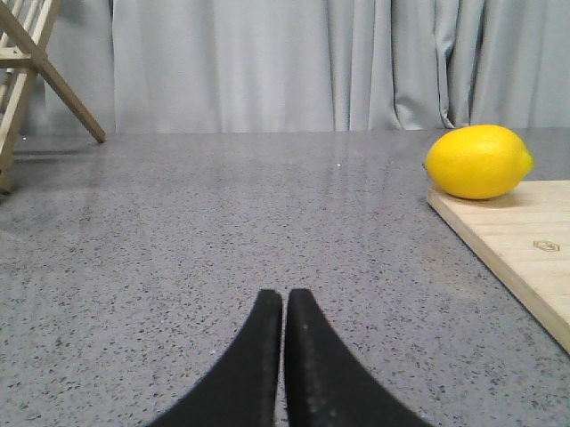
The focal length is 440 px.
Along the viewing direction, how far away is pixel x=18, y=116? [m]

0.502

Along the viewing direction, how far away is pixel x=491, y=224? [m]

0.357

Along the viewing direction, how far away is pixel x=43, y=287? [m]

0.315

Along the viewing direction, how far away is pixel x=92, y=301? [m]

0.299

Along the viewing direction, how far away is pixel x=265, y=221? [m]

0.417

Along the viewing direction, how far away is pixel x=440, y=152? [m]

0.400

